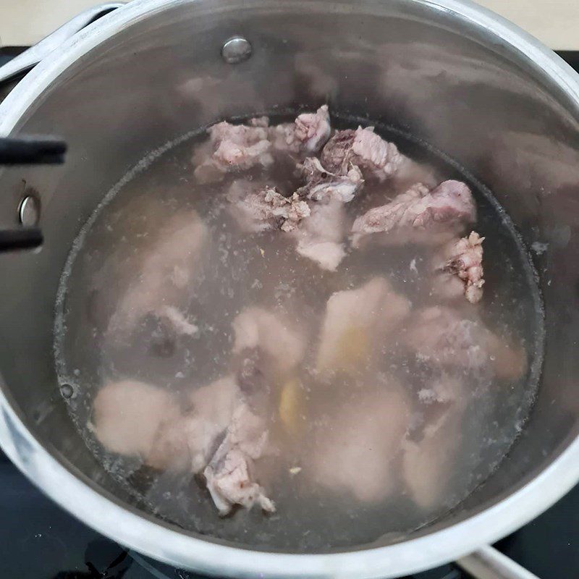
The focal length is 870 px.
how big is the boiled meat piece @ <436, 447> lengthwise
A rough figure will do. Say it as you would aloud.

Five centimetres.

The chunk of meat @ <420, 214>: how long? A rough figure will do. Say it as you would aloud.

Five centimetres.

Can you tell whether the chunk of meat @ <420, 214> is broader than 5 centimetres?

No.

